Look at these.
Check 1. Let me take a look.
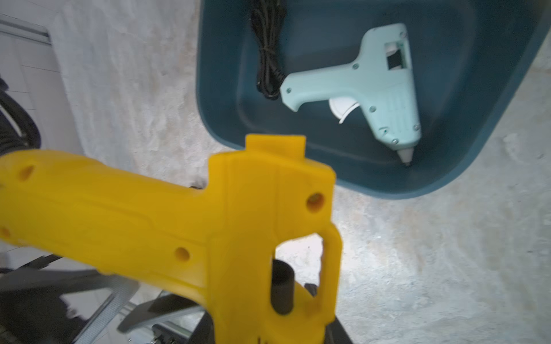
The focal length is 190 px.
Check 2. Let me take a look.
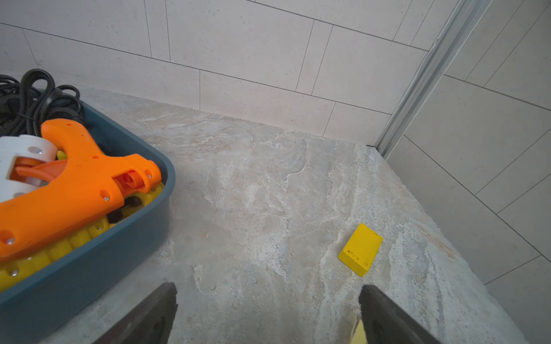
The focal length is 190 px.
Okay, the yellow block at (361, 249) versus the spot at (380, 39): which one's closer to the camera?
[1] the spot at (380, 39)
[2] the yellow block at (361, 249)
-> [2] the yellow block at (361, 249)
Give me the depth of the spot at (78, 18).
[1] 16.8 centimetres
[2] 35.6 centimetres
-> [2] 35.6 centimetres
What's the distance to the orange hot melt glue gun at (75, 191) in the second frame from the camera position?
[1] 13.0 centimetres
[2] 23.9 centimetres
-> [1] 13.0 centimetres
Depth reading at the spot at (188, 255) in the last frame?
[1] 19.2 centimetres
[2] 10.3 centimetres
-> [1] 19.2 centimetres
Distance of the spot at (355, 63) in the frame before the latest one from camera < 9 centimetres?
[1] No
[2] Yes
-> [1] No
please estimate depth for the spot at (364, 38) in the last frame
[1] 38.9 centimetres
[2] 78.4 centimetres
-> [1] 38.9 centimetres
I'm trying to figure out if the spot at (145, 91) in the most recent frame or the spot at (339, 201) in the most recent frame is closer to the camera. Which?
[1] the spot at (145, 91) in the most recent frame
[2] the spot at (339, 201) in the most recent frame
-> [2] the spot at (339, 201) in the most recent frame
